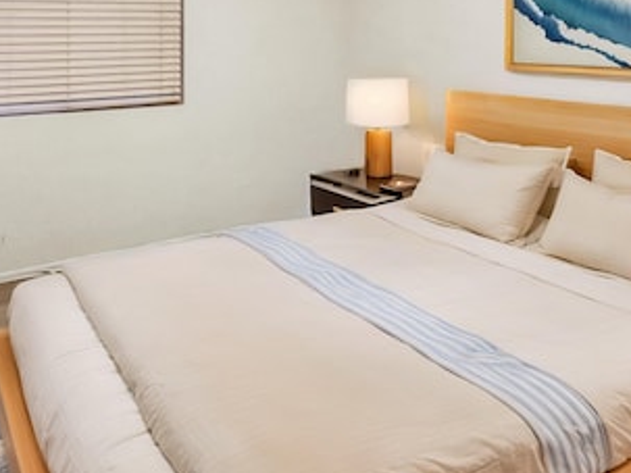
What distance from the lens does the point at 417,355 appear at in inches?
78.7

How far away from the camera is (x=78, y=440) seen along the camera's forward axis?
1.69m

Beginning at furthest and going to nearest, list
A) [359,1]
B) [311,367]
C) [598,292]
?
[359,1] → [598,292] → [311,367]

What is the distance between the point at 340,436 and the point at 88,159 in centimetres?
300

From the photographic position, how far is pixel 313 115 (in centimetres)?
491

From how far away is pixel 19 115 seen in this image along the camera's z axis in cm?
377

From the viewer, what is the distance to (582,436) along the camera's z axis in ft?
5.94

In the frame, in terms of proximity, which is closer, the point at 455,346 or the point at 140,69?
the point at 455,346

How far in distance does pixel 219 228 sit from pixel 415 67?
65.8 inches

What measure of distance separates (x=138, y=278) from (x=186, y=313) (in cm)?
38

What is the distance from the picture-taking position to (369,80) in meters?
4.06

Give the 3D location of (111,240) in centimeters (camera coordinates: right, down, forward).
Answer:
(-129, 2, 427)

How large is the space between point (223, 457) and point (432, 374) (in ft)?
2.08

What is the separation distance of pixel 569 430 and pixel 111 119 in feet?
10.5

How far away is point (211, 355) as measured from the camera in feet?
6.30

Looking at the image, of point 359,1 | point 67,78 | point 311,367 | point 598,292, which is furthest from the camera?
point 359,1

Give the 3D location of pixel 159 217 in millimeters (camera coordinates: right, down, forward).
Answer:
(-1017, -131, 4404)

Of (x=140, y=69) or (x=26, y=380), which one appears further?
(x=140, y=69)

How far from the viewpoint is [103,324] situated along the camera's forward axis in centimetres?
218

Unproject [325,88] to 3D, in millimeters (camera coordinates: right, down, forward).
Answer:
(67, -1079, 4908)

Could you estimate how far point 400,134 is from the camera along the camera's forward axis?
454 centimetres

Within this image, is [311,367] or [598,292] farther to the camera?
[598,292]

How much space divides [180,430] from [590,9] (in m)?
2.76
